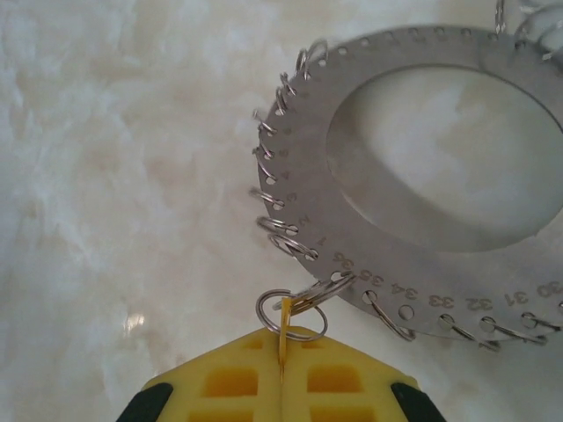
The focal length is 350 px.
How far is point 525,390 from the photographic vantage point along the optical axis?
5.03 inches

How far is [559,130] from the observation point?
5.60 inches

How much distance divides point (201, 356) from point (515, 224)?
0.434ft

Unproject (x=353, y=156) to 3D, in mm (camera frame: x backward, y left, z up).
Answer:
(-162, -33, 27)

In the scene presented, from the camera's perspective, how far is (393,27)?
0.553 ft

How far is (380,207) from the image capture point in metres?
0.154

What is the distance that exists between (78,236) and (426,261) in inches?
7.05

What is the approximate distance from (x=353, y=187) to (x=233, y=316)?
8.1cm

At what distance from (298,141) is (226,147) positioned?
4.7cm

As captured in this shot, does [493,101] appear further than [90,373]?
No

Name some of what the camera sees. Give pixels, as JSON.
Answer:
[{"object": "small wire ring", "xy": [260, 312]}, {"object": "keyring", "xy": [413, 268]}]

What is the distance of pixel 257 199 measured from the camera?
0.557 ft

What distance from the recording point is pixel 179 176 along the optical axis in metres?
0.183

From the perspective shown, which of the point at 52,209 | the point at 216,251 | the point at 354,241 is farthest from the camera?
the point at 52,209

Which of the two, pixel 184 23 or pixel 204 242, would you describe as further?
pixel 184 23

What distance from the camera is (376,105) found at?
16.4cm

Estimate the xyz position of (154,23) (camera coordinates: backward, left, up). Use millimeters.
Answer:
(-209, 78, 117)

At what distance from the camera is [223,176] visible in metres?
0.177
